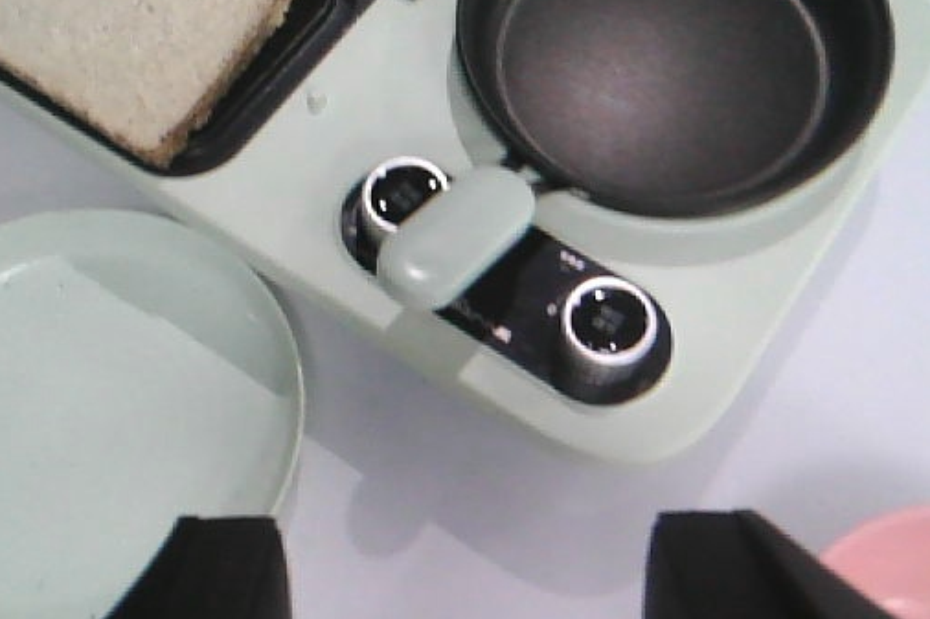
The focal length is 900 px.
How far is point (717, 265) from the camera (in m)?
0.33
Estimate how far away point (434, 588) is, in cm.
35.2
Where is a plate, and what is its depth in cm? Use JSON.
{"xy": [81, 377], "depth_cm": 37.4}
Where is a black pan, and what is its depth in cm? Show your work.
Location: (675, 65)
Edge pixels: (464, 67), (890, 67)
Span in the image = 890 - 464 = 426 px
Real span ≈ 15.7 cm
Distance from the camera = focal length · real span / span in the image = 900 · 15.7 / 426 = 33.2 cm
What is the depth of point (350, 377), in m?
0.38
